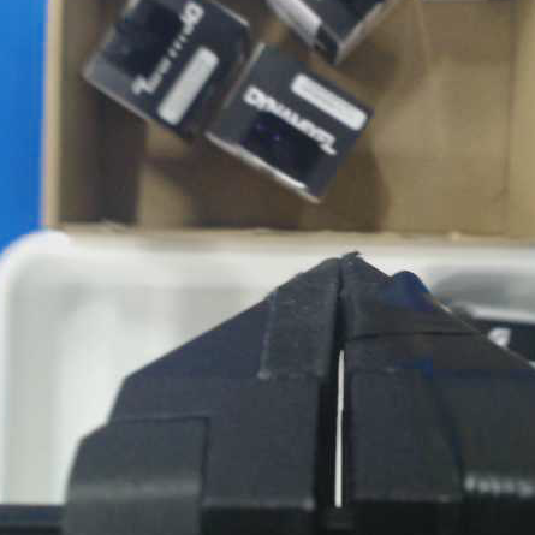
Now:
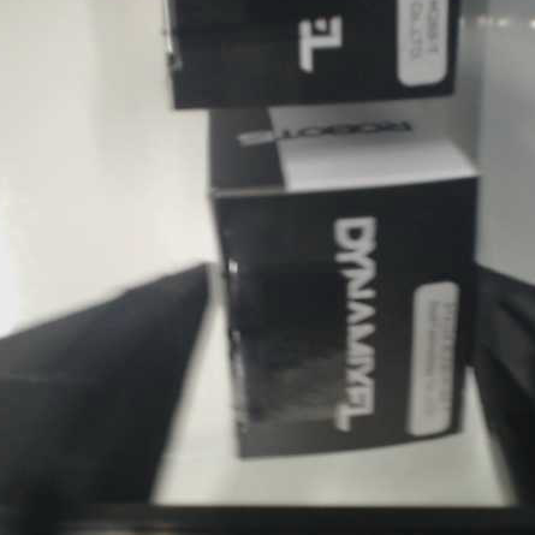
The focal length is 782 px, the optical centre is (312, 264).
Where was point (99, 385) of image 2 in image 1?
on the gripper
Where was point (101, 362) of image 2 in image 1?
on the gripper
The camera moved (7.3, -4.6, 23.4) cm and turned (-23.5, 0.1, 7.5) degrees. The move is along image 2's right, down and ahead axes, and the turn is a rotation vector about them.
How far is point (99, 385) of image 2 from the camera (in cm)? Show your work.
Same point in image 1: it moves with the camera, so can't triangulate
Depth ≈ 9.9 cm
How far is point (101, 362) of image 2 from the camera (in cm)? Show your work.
Same point in image 1: it moves with the camera, so can't triangulate
Depth ≈ 10.0 cm
